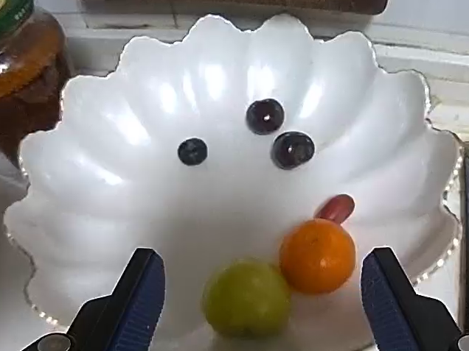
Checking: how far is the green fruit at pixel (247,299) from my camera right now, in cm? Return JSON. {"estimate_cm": 22.8}
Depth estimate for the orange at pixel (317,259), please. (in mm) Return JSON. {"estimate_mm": 245}
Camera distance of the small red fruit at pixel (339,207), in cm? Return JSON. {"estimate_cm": 29.0}
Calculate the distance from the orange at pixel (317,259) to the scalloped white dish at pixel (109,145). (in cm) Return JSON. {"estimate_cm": 18.5}
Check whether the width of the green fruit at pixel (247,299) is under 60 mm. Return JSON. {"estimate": true}
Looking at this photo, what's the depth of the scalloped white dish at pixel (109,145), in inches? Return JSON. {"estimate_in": 13.3}
